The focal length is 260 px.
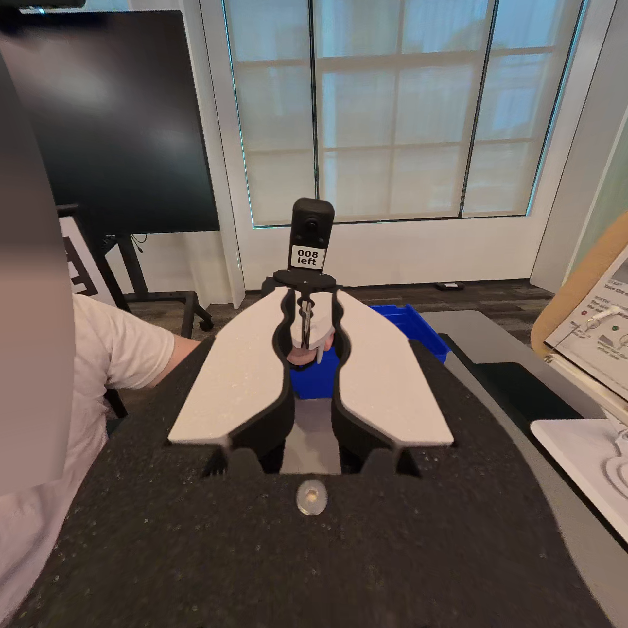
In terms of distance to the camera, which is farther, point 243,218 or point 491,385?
point 243,218

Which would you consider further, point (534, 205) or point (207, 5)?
point (534, 205)

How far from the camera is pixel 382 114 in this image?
8.251 ft

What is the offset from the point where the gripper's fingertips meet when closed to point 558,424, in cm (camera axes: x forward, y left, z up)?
(28.5, -39.8, -18.9)

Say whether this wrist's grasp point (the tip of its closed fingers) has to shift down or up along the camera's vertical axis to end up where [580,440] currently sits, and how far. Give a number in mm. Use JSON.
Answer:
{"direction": "down", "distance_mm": 202}

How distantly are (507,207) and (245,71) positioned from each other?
2936 mm

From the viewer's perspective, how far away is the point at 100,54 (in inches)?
48.67

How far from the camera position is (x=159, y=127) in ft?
4.501

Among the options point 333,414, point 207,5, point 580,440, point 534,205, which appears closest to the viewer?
point 333,414

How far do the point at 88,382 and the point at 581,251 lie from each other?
13.072 ft

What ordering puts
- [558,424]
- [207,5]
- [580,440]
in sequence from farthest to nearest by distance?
1. [207,5]
2. [558,424]
3. [580,440]

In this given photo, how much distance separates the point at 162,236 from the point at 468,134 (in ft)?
10.762

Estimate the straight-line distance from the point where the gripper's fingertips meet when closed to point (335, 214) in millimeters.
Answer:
2936

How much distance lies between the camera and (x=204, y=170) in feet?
4.830

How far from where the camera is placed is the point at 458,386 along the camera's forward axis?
0.250 ft

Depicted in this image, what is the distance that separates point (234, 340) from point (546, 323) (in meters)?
0.493

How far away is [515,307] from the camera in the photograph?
253.6cm

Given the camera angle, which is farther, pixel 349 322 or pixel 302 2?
pixel 302 2

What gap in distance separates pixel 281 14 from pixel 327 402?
3190 mm

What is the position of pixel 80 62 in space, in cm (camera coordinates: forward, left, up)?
(124.3, 110.1, 118.5)

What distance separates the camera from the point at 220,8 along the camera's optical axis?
2135 mm

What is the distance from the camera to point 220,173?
2450 millimetres

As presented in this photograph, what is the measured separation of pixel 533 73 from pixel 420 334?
3387 mm

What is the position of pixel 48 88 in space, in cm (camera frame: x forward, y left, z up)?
(127.0, 128.1, 108.9)

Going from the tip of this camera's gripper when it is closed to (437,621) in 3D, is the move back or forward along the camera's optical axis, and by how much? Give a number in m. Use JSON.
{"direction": "back", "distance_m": 0.106}

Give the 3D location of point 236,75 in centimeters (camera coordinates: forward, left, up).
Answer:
(236.6, 69.2, 214.0)

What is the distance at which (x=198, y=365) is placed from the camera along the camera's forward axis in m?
0.082
